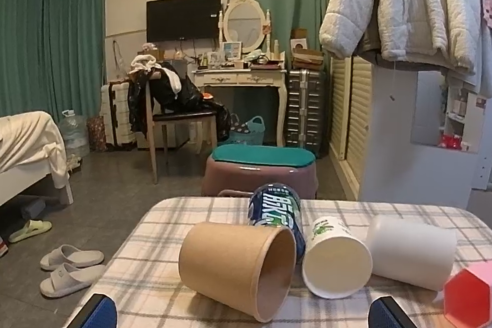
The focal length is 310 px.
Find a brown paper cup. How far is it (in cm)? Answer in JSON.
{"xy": [235, 270], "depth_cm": 25.1}
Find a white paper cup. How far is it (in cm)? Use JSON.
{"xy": [335, 261], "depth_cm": 29.2}
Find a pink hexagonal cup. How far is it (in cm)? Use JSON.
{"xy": [480, 293], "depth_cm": 21.7}
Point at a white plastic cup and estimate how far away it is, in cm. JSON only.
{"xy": [410, 250], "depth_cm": 28.9}
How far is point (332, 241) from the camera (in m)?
0.285
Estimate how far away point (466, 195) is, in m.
1.253
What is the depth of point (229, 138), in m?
1.961
